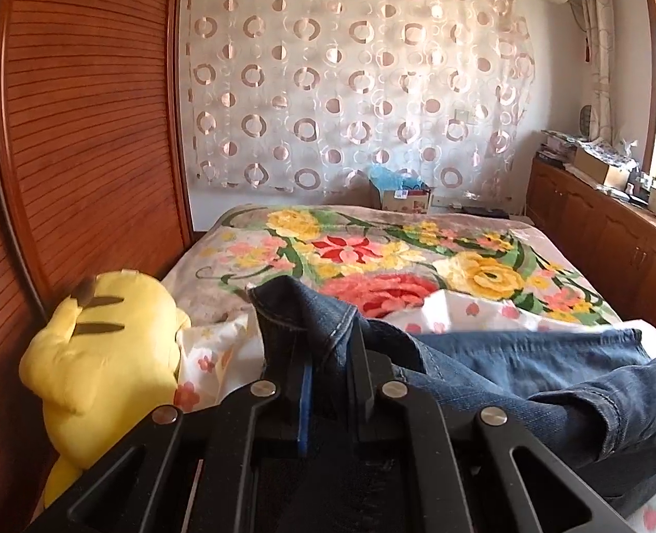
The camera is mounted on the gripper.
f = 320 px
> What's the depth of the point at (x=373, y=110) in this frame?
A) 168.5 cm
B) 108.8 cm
A) 168.5 cm
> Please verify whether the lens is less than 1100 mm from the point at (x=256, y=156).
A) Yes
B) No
B) No
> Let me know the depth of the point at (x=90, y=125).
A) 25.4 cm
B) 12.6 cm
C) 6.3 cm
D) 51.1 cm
D) 51.1 cm
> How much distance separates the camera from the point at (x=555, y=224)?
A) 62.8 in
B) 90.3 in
A) 62.8 in
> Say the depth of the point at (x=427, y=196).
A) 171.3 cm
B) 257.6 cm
A) 171.3 cm
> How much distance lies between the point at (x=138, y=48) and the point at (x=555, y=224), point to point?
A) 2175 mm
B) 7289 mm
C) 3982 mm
A) 2175 mm
